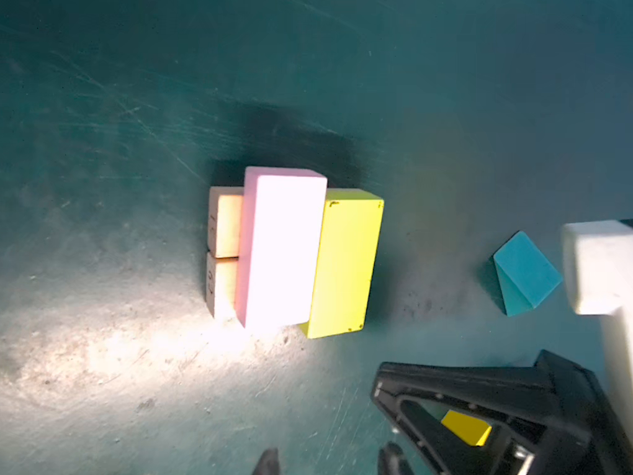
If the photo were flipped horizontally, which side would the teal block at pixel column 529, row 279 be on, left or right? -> Left.
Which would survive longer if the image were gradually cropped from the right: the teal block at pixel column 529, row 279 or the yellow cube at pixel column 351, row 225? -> The yellow cube.
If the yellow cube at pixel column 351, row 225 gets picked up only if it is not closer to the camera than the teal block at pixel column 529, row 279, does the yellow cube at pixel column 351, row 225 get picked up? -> No.
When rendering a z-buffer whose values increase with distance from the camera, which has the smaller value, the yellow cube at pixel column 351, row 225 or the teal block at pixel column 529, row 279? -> The yellow cube.
